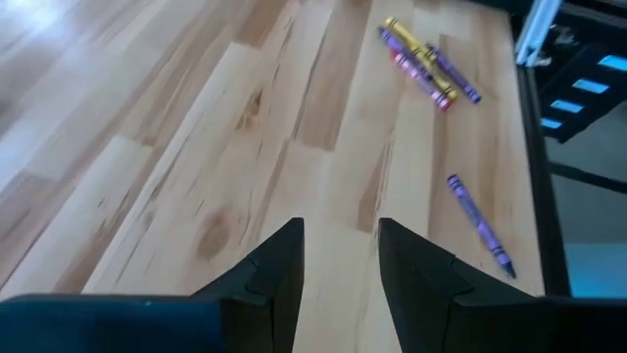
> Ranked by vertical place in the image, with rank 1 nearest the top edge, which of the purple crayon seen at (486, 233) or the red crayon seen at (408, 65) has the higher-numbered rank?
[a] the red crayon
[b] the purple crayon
[b]
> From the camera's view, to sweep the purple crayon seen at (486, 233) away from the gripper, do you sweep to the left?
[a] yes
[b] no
[b]
